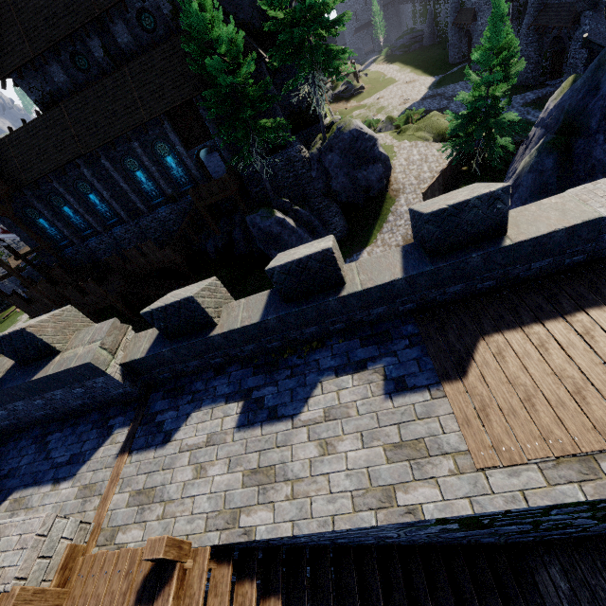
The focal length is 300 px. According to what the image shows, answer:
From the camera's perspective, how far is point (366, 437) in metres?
4.97

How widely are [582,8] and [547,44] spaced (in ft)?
66.8

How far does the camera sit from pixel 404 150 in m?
28.2

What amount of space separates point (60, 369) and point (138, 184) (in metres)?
23.4

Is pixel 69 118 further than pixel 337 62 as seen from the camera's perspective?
Yes

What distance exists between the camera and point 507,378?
15.7 feet

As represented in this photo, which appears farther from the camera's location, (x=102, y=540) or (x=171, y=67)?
(x=171, y=67)

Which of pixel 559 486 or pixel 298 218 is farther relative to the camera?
pixel 298 218

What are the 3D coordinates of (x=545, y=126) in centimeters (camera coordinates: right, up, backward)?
(1339, 973, -1670)

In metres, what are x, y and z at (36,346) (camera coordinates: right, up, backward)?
(-6.30, -1.02, -7.16)

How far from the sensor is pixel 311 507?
4.59 m

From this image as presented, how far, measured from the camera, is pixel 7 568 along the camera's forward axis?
4648 millimetres

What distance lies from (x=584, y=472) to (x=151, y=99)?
27991 millimetres

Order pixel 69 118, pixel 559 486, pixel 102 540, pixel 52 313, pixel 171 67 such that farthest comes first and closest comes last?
1. pixel 69 118
2. pixel 171 67
3. pixel 52 313
4. pixel 102 540
5. pixel 559 486

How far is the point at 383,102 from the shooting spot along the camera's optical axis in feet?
152

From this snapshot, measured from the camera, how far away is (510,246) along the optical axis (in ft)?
17.3

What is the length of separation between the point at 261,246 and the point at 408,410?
22320 mm

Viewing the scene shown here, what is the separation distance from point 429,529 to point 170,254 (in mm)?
25638

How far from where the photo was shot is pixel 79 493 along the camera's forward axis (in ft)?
21.1

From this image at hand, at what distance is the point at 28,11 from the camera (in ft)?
68.4

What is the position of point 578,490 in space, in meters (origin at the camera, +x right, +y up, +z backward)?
(3.30, -2.26, -3.64)

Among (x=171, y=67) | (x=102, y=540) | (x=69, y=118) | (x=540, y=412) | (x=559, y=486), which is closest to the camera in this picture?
(x=559, y=486)

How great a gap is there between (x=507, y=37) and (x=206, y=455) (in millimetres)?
26393
